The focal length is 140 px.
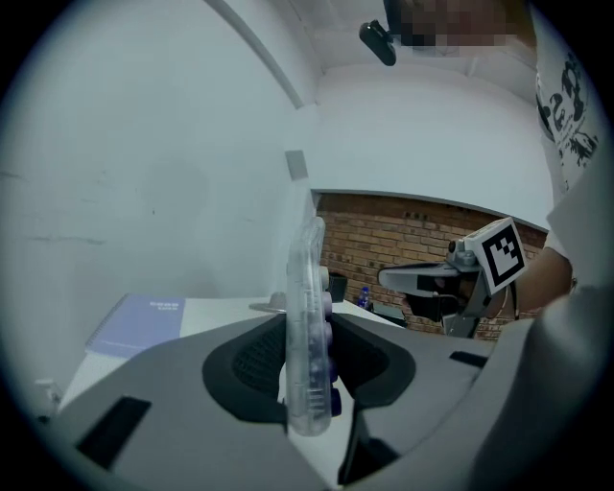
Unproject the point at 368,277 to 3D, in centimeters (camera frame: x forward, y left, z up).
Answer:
(117.1, -51.6, -28.8)

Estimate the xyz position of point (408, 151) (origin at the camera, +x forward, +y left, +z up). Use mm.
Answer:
(927, -814, 754)

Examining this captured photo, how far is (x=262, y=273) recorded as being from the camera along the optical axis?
1057mm

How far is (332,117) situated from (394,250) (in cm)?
140.9

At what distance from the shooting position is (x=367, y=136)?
3.433ft

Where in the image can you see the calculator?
(310, 326)

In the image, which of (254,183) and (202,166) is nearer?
(202,166)

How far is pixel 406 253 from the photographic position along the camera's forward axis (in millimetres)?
1066

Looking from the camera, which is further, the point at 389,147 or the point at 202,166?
the point at 389,147

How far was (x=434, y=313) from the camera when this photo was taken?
0.563 ft

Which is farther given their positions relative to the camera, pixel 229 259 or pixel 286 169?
pixel 286 169

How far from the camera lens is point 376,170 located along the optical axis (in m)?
1.02

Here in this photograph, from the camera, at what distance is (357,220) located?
4.026ft

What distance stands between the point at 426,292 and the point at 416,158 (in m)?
1.28

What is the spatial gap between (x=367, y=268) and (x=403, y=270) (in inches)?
42.54

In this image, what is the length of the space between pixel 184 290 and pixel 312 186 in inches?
45.69

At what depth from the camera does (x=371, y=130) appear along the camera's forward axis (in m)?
1.03

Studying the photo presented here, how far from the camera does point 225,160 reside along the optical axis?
2.080ft
